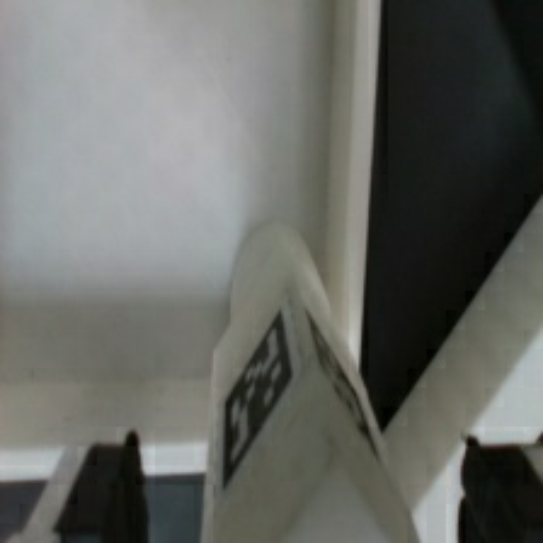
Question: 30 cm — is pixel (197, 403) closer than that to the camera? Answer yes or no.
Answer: Yes.

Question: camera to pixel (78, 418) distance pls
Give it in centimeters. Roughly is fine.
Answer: 14 cm.

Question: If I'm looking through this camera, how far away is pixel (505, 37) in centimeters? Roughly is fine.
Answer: 14 cm.

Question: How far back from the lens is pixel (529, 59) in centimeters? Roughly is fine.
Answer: 14 cm.

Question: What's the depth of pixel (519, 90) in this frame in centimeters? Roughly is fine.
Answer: 14 cm.

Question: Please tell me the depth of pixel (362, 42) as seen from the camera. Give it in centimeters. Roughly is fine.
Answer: 11 cm.

